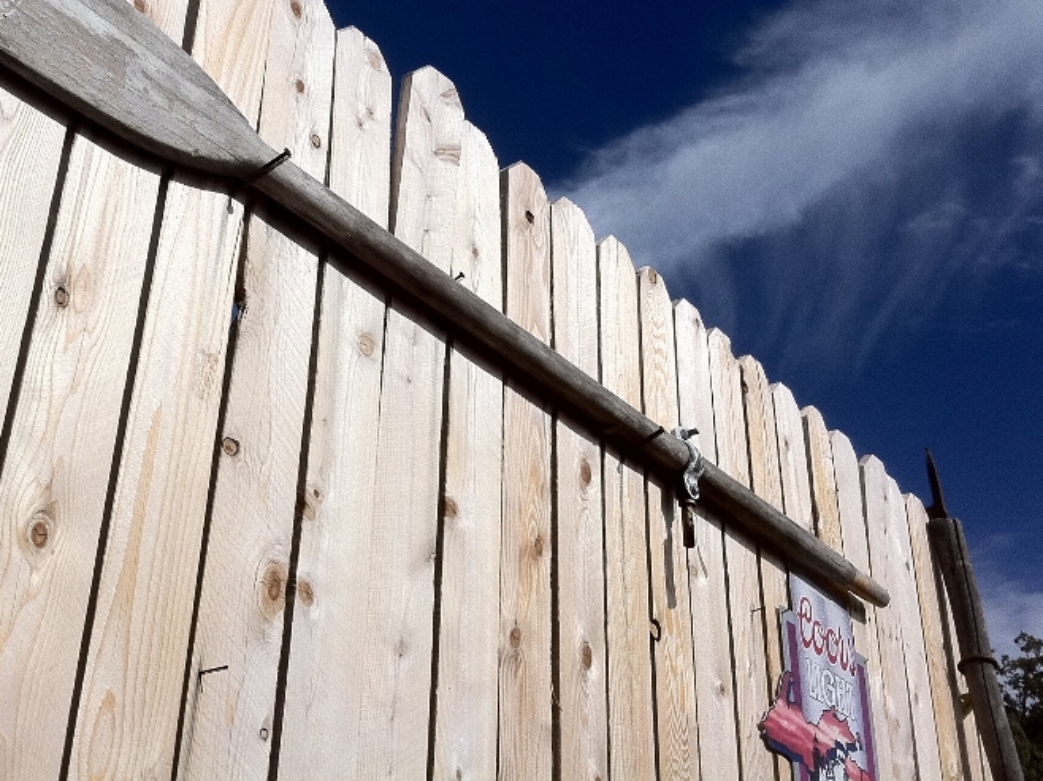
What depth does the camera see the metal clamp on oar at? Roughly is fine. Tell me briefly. The depth is 6 feet.
